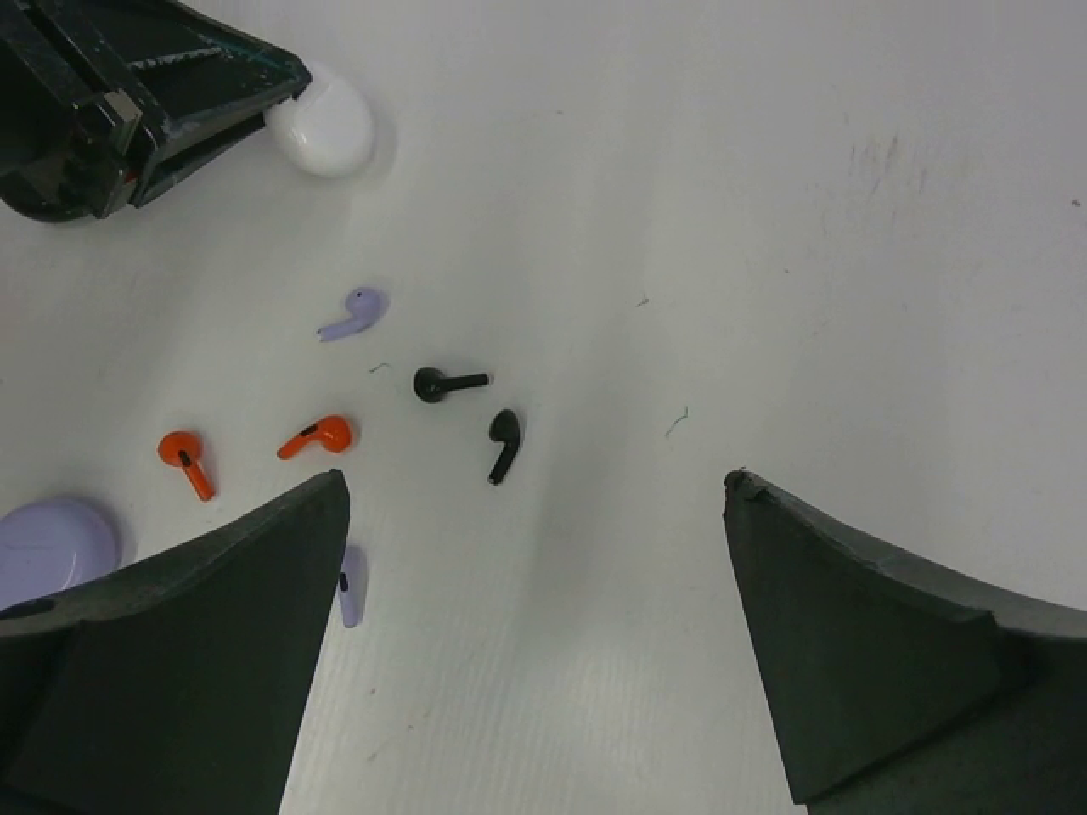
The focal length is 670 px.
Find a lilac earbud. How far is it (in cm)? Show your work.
Location: (367, 304)
Opposite edges: (329, 341), (380, 290)
Size in the image = √((380 - 329)² + (341 - 290)²) = 72 px
Actual size ≈ 3.2 cm
Distance = focal length × actual size / size in the image = 670 × 3.2 / 72 = 29.8 cm
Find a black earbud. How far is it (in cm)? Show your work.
Location: (506, 425)
Opposite edges: (505, 410), (505, 476)
Size in the image = 476 - 410 = 66 px
Actual size ≈ 2.9 cm
Distance = focal length × actual size / size in the image = 670 × 2.9 / 66 = 29.4 cm
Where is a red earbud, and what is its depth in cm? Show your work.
Location: (330, 432)
Opposite edges: (289, 440), (350, 432)
Size in the image = √((350 - 289)² + (440 - 432)²) = 62 px
Actual size ≈ 2.6 cm
Distance = focal length × actual size / size in the image = 670 × 2.6 / 62 = 28.1 cm
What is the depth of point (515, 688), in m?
0.270
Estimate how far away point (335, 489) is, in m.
0.139
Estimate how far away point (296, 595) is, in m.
0.117
